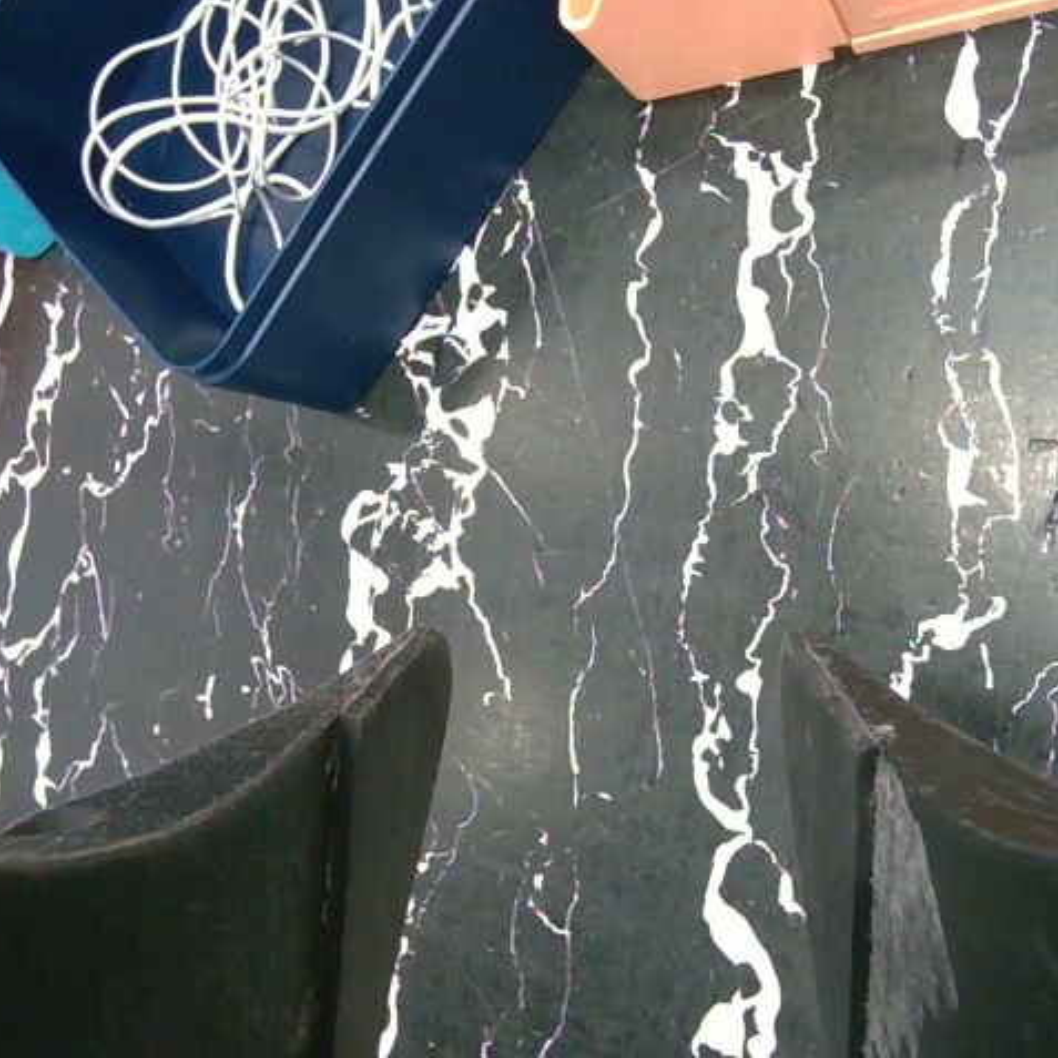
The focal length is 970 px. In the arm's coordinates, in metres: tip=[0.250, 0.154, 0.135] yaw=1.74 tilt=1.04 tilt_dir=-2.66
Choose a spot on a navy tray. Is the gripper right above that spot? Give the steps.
Navy tray: pixel (482, 80)
Spot straight below the gripper: (831, 636)
Offset right in the image ≈ -0.087 m
Offset up in the image ≈ 0.159 m
Image right, in the arm's axes = (cos(yaw), sin(yaw)) = (cos(1.74), sin(1.74)) = (-0.168, 0.986)
Image up, in the arm's axes = (-sin(yaw), cos(yaw)) = (-0.986, -0.168)
Move = offset right * image right + offset up * image up = -0.087 * (-0.168, 0.986) + 0.159 * (-0.986, -0.168) = (-0.142, -0.112) m
Target = tip + move = (0.250, 0.154) + (-0.142, -0.112) = (0.108, 0.042) m
Length of the move = sqrt((-0.142)^2 + (-0.112)^2) = 0.181 m
Lined up (within 0.02 m)? 0.181 >= 0.02, so no
